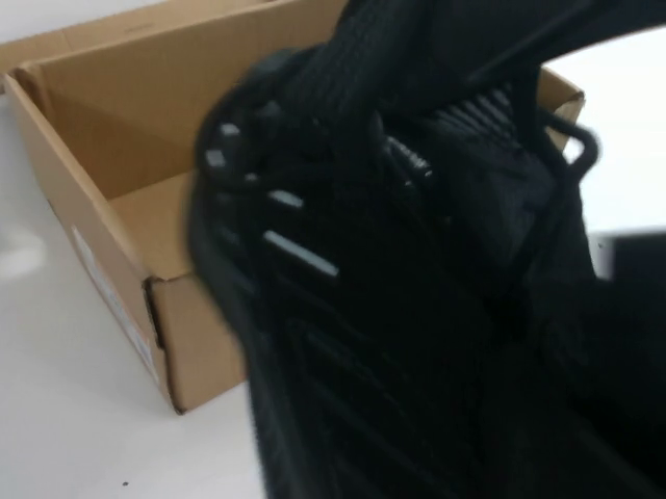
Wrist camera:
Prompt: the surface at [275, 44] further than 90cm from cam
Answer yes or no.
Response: no

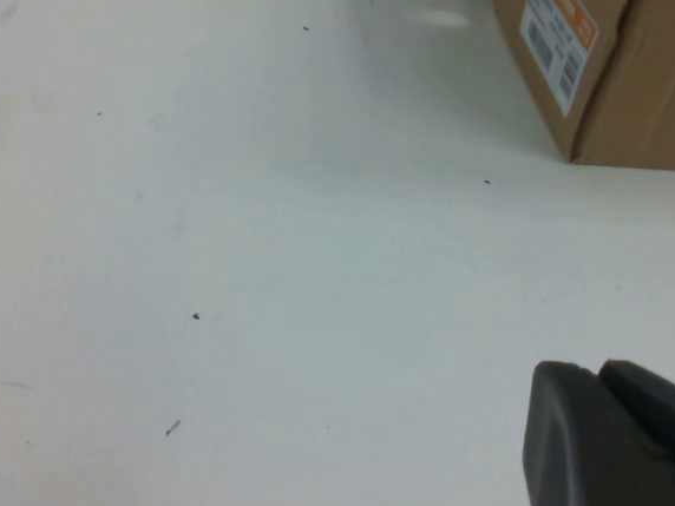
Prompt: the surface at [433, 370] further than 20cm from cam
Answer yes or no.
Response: yes

